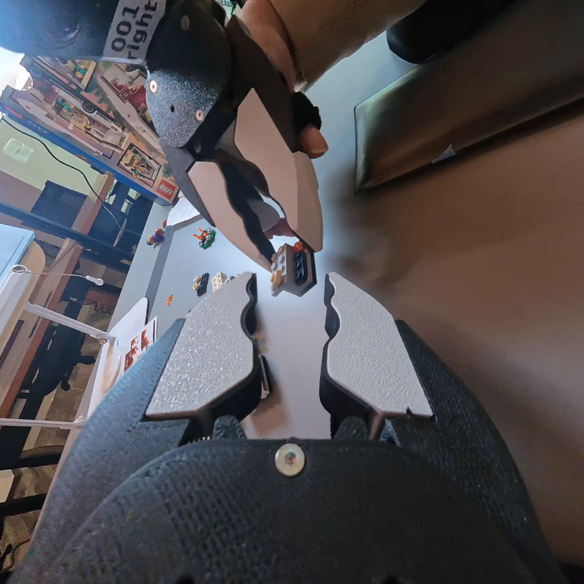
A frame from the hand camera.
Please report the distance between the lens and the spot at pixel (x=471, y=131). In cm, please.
The camera is 15.8 centimetres from the spot at pixel (x=471, y=131).
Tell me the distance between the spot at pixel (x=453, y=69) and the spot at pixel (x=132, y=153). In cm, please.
Best guess: 52.8 centimetres.
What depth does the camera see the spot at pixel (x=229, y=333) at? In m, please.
Around 0.086 metres.
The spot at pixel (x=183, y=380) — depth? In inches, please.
2.8 inches from the camera.
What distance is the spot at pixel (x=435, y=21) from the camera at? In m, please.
It's roughly 0.200 metres from the lens.
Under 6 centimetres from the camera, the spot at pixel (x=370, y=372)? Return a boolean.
false
